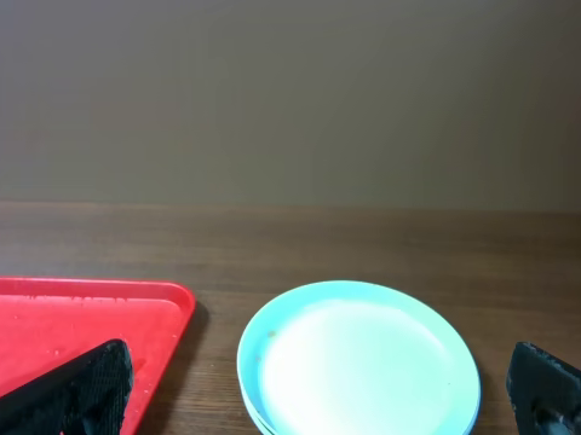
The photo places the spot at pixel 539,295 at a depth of 16 inches.
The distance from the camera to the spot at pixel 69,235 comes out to 22 inches.
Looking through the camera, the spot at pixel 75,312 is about 16 inches away.
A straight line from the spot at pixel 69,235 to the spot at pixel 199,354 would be 13 inches long.
